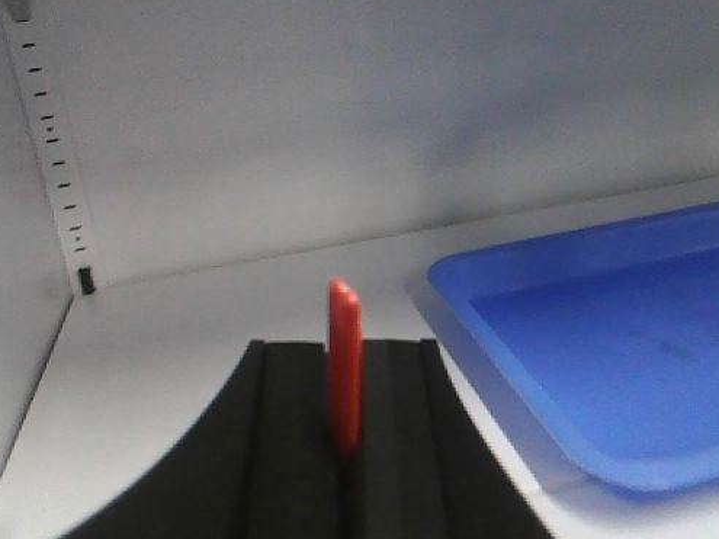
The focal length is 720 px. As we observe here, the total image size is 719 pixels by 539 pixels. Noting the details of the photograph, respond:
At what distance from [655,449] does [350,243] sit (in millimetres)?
356

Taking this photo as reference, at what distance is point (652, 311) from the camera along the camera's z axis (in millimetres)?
497

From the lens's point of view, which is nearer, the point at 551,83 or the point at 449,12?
the point at 449,12

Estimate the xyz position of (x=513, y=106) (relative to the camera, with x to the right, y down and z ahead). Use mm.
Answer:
(145, -153, 668)

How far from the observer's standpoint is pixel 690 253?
0.570 metres

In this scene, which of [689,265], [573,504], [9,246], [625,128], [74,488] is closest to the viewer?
[573,504]

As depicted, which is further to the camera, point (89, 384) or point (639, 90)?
point (639, 90)

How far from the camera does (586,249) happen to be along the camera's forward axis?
1.818 feet

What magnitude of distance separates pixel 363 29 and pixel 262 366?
55.1 cm

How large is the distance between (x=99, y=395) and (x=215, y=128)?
0.816ft

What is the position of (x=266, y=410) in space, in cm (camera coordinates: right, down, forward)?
(-1.3, 1.9, 9.8)

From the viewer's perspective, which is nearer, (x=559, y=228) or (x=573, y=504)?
(x=573, y=504)

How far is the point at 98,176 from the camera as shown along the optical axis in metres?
0.608

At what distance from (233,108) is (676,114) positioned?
43.2cm

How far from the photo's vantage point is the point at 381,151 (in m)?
0.657

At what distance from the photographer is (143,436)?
439 mm

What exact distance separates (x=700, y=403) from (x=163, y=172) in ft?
1.461

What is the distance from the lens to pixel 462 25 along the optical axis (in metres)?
0.629

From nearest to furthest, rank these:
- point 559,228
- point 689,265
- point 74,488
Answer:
point 74,488 → point 689,265 → point 559,228

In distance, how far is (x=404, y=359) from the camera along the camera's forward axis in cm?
11.0

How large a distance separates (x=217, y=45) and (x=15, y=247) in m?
0.229

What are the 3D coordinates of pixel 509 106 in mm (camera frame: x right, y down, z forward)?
(141, -153, 667)

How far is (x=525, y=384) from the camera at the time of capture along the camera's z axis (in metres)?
0.385
